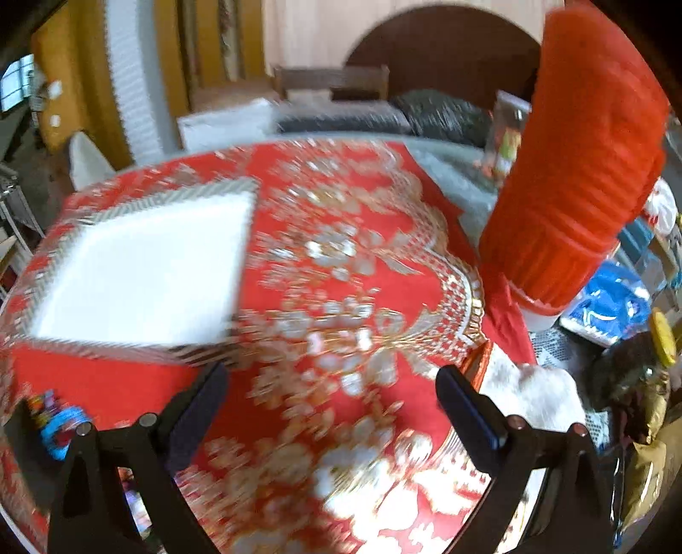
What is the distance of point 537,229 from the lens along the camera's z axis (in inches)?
5.82

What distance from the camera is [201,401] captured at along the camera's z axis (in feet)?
0.27

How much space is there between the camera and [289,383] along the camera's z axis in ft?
0.57

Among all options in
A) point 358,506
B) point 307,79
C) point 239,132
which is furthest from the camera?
point 307,79

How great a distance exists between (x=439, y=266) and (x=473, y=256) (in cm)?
3.9

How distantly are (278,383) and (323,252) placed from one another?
136mm

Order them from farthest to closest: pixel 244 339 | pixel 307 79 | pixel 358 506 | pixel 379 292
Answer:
1. pixel 307 79
2. pixel 379 292
3. pixel 244 339
4. pixel 358 506

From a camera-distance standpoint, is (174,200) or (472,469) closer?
(472,469)

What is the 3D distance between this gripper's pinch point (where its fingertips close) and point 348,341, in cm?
6.7

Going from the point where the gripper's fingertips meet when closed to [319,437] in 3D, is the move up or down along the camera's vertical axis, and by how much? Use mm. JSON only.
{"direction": "down", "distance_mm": 57}

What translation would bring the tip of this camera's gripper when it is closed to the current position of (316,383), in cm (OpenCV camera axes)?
(-1.0, 2.7, 4.4)

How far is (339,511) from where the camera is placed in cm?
11.7

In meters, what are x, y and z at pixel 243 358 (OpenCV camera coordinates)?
(-0.064, 0.050, 0.184)

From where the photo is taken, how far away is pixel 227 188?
0.29 metres

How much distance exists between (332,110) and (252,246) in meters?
0.54

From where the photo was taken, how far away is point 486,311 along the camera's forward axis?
20.6cm

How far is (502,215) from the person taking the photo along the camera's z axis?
195mm

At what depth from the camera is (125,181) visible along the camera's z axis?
41.5cm

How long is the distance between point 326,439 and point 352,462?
2.3cm

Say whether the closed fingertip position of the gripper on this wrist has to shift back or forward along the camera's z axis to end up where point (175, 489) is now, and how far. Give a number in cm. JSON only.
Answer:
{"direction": "back", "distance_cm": 8.9}

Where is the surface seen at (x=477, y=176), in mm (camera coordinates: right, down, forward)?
(287, -223, 412)

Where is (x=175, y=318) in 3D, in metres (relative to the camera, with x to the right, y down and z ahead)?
(-0.135, 0.023, 0.200)

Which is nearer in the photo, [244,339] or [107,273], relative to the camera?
[244,339]

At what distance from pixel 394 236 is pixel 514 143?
0.28 meters

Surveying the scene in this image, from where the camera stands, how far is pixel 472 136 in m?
0.57

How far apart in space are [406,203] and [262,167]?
0.24 meters
